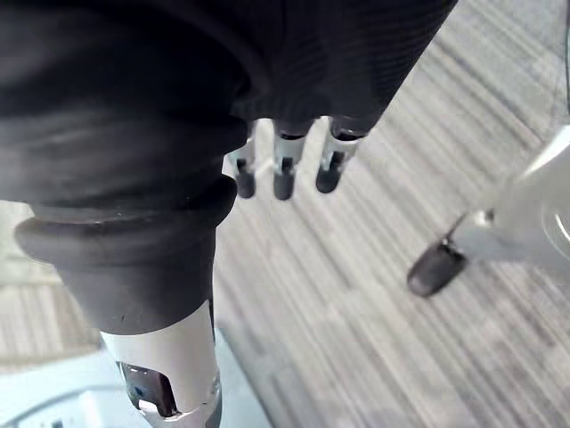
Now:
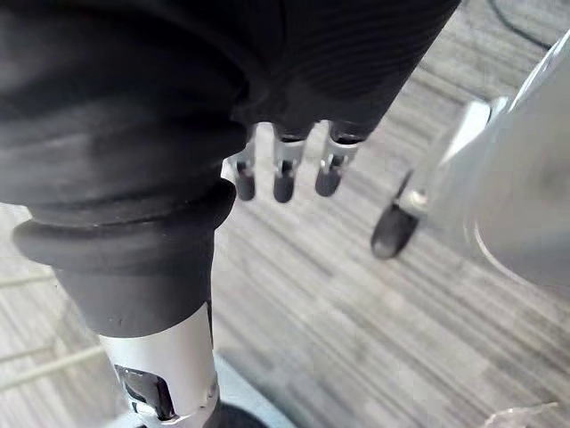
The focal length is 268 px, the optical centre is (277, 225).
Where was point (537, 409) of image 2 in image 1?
out of view
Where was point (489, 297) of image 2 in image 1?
[505, 363]
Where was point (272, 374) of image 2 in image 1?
[260, 359]
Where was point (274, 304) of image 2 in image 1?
[284, 295]
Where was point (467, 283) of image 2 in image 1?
[487, 342]
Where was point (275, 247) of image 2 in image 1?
[303, 241]
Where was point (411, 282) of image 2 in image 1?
[429, 321]
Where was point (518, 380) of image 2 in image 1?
out of view
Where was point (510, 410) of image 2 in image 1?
out of view
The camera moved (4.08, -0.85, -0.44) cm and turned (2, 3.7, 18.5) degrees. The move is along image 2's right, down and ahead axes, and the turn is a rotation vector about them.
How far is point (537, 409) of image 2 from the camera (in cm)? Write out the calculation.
In image 1: out of view, so can't triangulate
Depth by eye ≈ 47.4 cm
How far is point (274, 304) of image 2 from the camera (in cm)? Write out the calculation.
In image 1: (284, 295)
Lens distortion: small
With the camera's turn undone = (284, 295) rotated by (-2, -3.7, -18.5) degrees = (290, 302)
Disparity in x = 290 - 274 = 16 px
Pixels from centre = 290 - 277 = 13 px
Depth = (focal length × move right - pixels from centre × move ahead) / disparity = (268 × 4.08 - 13 × (-0.44)) / 16 = (1093.44 - (-5.72)) / 16 = 1099.16 / 16 = 68.7 cm
